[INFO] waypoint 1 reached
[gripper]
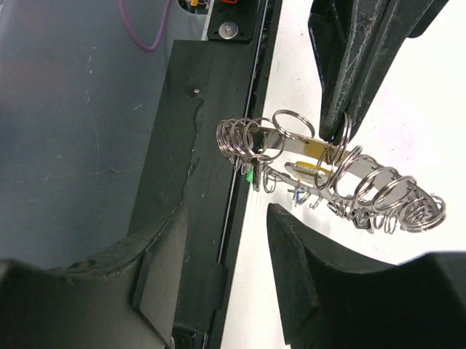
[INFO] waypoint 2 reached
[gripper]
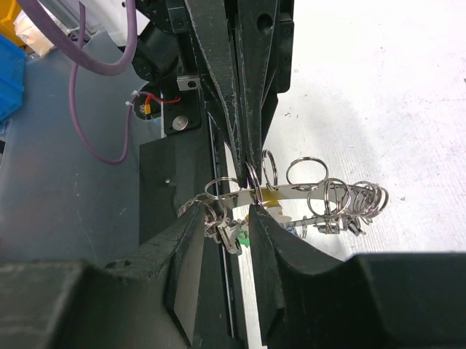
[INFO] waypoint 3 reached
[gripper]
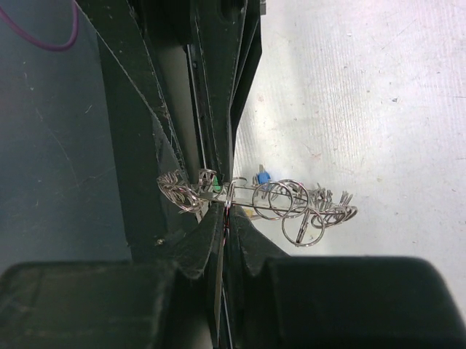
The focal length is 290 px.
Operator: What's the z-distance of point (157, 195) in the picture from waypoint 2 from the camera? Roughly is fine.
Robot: 18 inches.
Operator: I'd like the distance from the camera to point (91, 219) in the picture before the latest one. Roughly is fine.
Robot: 20 inches.
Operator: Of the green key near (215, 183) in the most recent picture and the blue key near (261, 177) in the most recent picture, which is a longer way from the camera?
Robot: The blue key.
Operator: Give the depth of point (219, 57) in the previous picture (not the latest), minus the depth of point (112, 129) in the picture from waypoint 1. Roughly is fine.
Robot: -12 inches.
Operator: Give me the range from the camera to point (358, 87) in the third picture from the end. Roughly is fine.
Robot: 4 inches.
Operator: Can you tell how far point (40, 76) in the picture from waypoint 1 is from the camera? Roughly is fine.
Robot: 19 inches.
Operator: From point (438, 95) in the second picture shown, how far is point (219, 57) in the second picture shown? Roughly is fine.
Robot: 15 inches.
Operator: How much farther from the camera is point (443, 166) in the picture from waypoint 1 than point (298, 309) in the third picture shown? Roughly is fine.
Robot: 12 inches.
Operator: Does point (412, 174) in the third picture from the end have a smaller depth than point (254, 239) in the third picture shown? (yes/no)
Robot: No.
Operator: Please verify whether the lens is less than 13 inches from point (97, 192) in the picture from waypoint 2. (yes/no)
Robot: No.
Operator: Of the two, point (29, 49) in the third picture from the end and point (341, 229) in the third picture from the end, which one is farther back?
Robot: Point (29, 49) in the third picture from the end.
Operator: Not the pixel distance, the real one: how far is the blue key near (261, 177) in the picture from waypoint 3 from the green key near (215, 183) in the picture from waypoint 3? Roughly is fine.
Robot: 9 inches.
